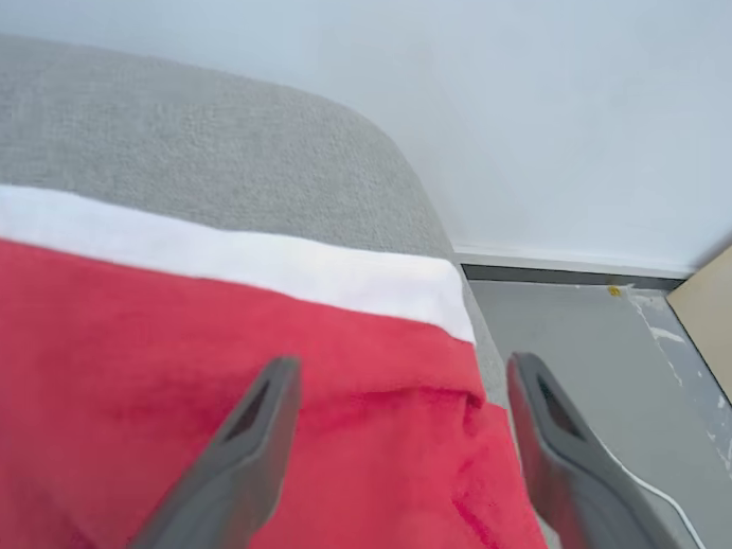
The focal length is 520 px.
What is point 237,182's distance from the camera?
27.4cm

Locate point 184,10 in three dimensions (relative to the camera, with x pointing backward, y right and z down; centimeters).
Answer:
(-43.8, -13.5, -19.7)

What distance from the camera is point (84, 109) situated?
0.264m

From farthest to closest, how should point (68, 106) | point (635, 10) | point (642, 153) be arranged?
point (642, 153), point (635, 10), point (68, 106)

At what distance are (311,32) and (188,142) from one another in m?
0.234

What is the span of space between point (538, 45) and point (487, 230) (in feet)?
0.804

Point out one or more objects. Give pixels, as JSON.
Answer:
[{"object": "grey floor", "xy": [588, 357]}, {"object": "thin white cable", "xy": [695, 538]}]

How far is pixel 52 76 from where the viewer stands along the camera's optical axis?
0.895ft

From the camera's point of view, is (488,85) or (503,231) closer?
(488,85)

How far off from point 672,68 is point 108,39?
53.0 centimetres

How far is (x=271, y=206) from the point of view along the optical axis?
0.894ft

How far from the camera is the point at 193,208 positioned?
9.71 inches

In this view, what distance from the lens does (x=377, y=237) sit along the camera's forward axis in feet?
0.969

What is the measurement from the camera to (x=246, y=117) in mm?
321

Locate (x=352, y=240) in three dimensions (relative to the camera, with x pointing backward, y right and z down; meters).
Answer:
(-0.282, -0.007, -0.018)

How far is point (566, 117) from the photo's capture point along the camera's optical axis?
57.9cm

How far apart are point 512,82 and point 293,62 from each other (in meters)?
0.212

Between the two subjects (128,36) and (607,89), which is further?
(607,89)
